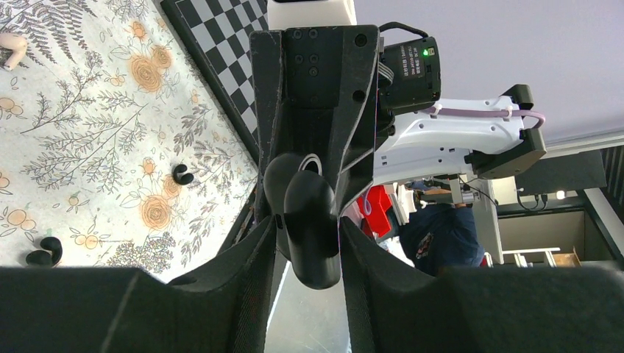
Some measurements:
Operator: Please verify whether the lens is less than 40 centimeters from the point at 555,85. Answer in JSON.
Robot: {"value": false}
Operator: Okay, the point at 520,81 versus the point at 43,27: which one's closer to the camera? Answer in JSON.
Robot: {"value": "point at 43,27"}
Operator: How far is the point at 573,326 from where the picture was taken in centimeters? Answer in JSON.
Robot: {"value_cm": 3.1}
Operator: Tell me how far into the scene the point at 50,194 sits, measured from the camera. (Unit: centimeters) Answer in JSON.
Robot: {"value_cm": 27.5}
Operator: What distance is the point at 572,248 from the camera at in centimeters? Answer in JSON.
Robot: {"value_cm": 405.1}
